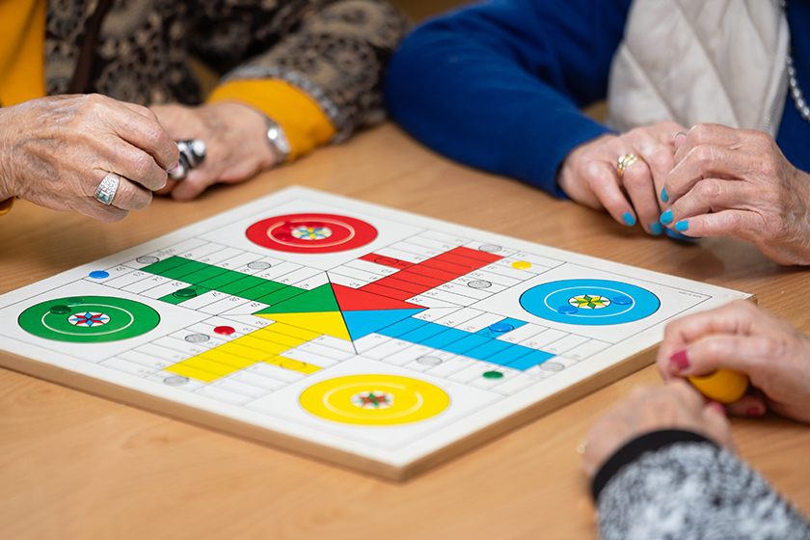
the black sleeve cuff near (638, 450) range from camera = 94 cm
